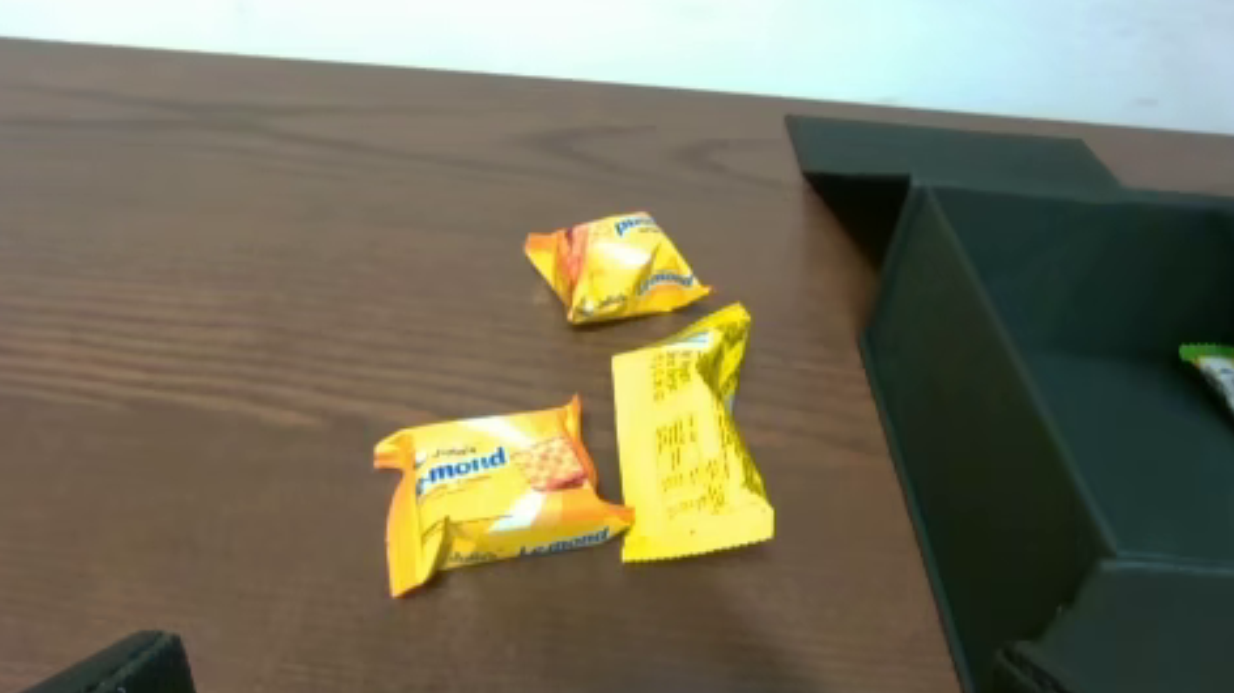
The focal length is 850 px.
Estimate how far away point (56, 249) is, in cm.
40.6
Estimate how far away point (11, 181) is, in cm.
45.1
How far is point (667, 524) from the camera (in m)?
0.28
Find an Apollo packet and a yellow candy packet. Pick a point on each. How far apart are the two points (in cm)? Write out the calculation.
Apollo packet: at (495, 498), depth ≈ 27.4 cm
Yellow candy packet: at (696, 498), depth ≈ 27.9 cm
Difference in the image plane ≈ 6.6 cm
Depth difference = 27.9 − 27.4 = 0.5 cm
Total distance = √(difference in the image plane² + depth difference²) = √(6.6² + 0.5²) = 6.6 cm
